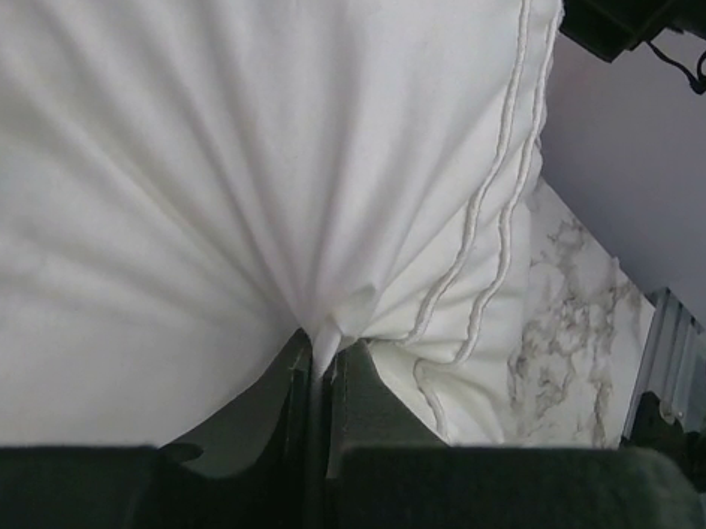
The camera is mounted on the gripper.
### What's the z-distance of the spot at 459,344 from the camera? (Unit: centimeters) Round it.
15cm.

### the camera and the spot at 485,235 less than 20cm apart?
Yes.

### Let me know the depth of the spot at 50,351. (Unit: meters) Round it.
0.15m.

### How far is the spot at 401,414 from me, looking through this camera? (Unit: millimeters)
89mm.

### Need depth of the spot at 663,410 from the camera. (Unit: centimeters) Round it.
72cm.

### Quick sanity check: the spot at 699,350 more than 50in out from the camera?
No.

